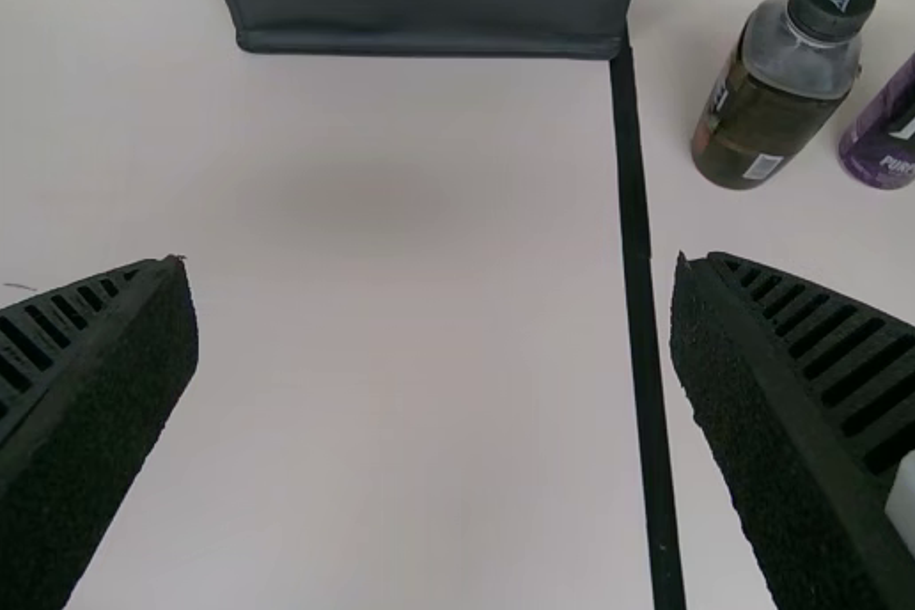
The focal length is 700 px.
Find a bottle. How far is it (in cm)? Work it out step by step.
Pixel: (788, 75)
Edge pixels: (732, 50), (840, 104)
Apparent size = sqrt((840 - 732)^2 + (104 - 50)^2) = 121 px
Real size ≈ 6.7 cm
Depth = focal length * real size / apparent size = 700 * 6.7 / 121 = 38.8 cm
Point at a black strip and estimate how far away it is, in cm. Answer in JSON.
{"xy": [646, 341], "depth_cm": 44.8}
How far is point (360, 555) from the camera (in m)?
0.393
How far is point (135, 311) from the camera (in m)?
0.095
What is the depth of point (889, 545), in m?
0.061
